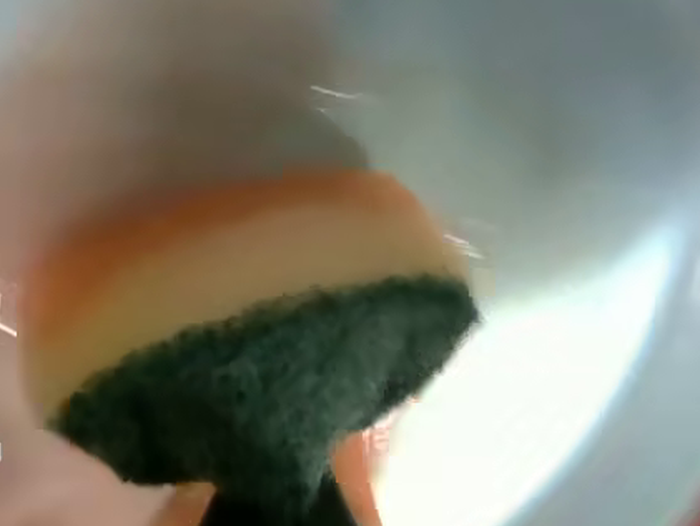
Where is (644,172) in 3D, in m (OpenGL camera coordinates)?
(0.057, 0.018, -0.114)

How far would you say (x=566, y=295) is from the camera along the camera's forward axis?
0.394ft

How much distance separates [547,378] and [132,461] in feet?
0.312

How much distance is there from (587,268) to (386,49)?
0.216 ft

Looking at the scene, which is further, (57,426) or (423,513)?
(423,513)

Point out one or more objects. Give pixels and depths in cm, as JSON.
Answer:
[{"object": "sponge", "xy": [248, 360], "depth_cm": 6.4}]

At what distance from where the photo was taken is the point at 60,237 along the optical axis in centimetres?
6.9

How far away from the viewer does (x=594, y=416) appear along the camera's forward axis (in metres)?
0.141

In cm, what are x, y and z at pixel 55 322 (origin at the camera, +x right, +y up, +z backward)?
(-4.0, -0.8, -6.8)

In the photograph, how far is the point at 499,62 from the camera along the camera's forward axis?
3.62 inches

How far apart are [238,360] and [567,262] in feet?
0.258

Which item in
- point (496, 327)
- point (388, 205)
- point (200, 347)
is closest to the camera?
point (200, 347)

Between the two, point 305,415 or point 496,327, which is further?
point 496,327

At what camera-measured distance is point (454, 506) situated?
0.441 ft

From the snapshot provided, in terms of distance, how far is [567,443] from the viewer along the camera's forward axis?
0.141 metres

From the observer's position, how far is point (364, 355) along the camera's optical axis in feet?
0.230

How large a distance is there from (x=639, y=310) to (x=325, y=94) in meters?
0.092

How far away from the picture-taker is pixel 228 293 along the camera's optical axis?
6.6 centimetres
